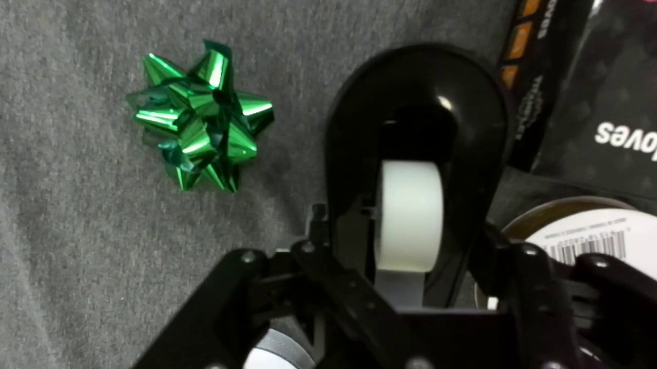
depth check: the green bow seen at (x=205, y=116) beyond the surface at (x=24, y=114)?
nope
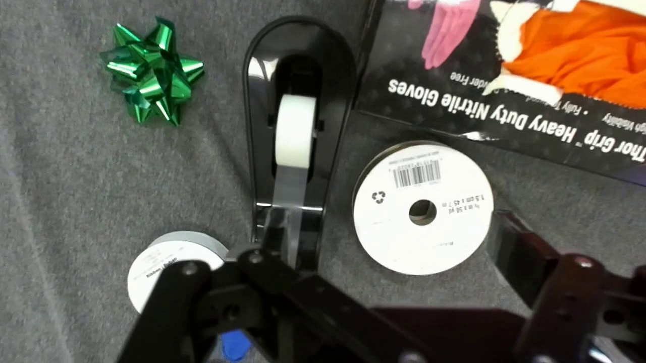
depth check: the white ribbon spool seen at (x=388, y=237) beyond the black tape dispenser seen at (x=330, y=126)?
yep
